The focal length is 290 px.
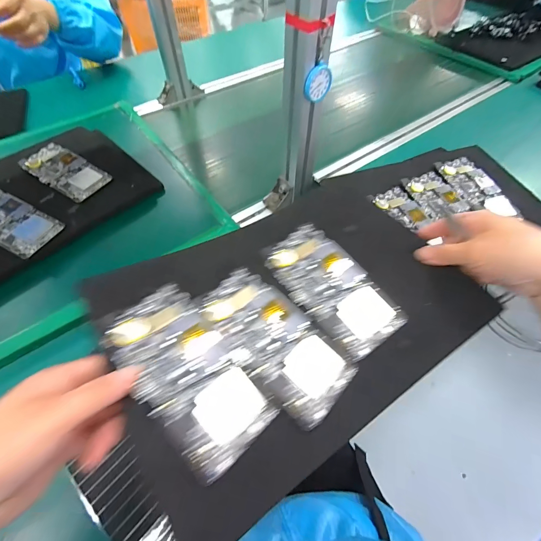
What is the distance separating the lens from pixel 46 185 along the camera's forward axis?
466mm

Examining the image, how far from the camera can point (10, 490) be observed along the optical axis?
0.547ft

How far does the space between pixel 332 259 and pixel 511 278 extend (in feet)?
0.529

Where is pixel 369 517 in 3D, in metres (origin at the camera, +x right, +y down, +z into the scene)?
(0.115, 0.287, 0.336)

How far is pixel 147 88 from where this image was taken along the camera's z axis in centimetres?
80.8

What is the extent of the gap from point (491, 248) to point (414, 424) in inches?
33.16

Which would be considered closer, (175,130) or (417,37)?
(175,130)

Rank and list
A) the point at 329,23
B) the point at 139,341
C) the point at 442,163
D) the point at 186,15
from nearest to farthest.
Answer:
the point at 139,341
the point at 329,23
the point at 442,163
the point at 186,15

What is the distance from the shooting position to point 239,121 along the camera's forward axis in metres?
0.798

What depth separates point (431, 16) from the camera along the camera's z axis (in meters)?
0.794

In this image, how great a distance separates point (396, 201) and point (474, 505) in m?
0.818

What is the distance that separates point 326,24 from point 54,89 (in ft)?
2.324

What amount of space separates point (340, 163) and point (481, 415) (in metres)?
0.766

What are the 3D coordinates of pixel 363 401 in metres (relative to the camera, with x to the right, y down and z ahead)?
(0.084, 0.118, 0.262)

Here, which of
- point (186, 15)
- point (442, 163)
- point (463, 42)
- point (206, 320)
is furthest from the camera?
point (186, 15)

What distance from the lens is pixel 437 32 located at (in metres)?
0.822

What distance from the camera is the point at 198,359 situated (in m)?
0.249

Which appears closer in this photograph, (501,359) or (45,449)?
(45,449)

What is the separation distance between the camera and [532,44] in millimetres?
755

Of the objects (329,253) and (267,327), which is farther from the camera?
(329,253)

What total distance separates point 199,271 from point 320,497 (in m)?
0.301

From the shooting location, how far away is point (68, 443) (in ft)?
0.621

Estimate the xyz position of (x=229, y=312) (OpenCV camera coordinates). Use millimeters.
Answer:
(-41, 42, 284)
